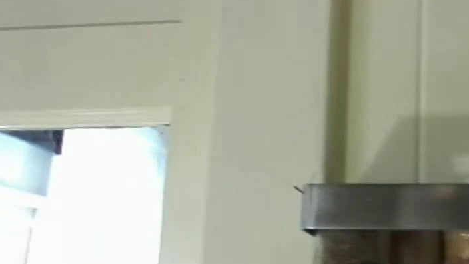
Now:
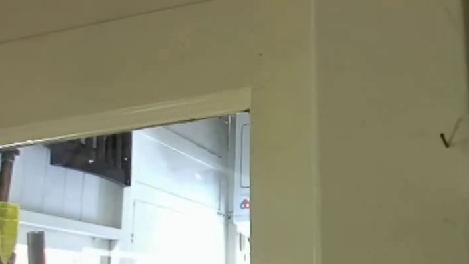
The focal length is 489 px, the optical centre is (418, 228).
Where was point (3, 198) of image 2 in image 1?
out of view
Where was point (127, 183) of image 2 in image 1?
[58, 150]
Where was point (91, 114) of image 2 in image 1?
[22, 110]
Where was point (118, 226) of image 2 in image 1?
[43, 194]
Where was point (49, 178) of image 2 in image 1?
out of view
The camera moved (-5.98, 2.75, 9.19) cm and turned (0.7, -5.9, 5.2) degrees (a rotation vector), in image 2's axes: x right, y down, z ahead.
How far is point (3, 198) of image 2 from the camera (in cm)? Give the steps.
Match in image 1: out of view, so can't triangulate
Depth ≈ 119.2 cm
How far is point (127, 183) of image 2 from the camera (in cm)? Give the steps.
Match in image 1: (58, 150)
Lens distortion: small
Corrected for the turn = (58, 150) rotated by (-0.7, 5.9, -5.2) degrees = (126, 190)
Disparity in y = 190 − 183 = 7 px, too small to triangulate
Depth ≈ 243.9 cm
